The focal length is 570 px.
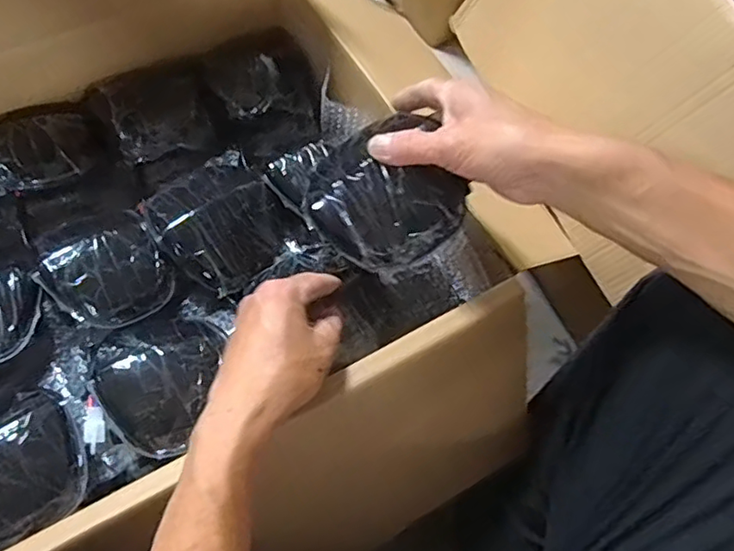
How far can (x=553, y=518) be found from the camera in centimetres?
58.9

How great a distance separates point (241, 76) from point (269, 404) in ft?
1.363

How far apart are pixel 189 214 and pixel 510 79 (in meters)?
0.415

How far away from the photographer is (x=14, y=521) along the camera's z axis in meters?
0.402

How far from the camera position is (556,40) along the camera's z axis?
0.663m

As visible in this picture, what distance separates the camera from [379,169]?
1.481ft

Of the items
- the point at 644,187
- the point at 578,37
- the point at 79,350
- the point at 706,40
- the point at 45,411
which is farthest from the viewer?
the point at 578,37

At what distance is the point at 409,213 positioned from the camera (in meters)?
0.451

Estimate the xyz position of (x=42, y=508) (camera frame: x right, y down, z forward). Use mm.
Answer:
(-250, 179, 407)

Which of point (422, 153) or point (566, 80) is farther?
point (566, 80)

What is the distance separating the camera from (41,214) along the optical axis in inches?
21.15

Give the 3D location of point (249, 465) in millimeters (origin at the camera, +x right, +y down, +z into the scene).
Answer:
(-69, 108, 322)

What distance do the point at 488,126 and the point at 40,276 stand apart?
15.27 inches

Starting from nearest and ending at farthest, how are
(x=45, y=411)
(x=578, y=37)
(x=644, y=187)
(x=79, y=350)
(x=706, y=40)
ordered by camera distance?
(x=644, y=187) → (x=45, y=411) → (x=79, y=350) → (x=706, y=40) → (x=578, y=37)

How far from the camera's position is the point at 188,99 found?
0.597m

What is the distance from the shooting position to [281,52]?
648mm

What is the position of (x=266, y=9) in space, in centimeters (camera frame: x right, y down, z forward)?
(-11.6, -29.9, 63.2)

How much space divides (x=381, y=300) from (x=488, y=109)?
0.662 feet

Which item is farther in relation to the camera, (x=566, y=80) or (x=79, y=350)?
(x=566, y=80)

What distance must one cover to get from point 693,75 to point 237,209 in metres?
0.434

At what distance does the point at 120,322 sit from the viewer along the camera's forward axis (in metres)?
0.488

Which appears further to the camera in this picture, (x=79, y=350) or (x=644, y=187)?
(x=79, y=350)
